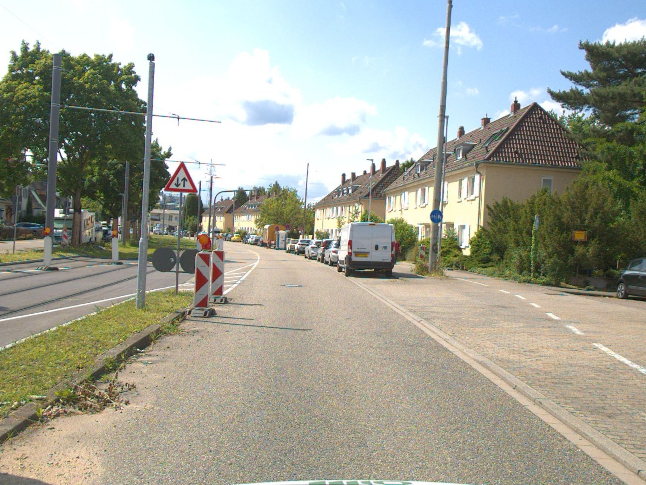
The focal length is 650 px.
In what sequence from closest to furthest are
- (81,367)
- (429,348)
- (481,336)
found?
(81,367)
(429,348)
(481,336)

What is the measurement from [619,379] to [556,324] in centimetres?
533

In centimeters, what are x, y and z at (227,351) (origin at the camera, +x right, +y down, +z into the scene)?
(-130, 140, 883)

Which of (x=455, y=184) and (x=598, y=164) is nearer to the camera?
(x=598, y=164)

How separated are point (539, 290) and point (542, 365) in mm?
15285

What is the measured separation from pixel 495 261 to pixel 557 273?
26.8ft

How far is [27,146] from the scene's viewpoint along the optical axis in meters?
39.8

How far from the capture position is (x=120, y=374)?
23.9 feet

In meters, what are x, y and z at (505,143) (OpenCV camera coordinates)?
(11.03, -5.71, 39.31)

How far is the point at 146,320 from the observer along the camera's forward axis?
10692 mm

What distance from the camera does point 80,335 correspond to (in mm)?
8951

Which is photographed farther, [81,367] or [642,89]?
[642,89]

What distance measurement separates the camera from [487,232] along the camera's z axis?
35461 mm

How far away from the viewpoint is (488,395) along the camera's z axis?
6559 mm

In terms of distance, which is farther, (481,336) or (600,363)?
(481,336)

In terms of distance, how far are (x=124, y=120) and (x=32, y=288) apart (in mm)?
26804

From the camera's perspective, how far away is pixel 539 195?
3209cm

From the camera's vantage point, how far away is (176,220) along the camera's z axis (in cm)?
1280

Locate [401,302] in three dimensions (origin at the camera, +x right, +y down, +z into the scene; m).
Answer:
(2.02, 1.45, 16.71)

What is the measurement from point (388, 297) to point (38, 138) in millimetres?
29841

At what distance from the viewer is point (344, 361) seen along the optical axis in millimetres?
8268

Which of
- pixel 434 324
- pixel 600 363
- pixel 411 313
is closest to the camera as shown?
pixel 600 363

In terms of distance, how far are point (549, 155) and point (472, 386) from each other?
3510 cm
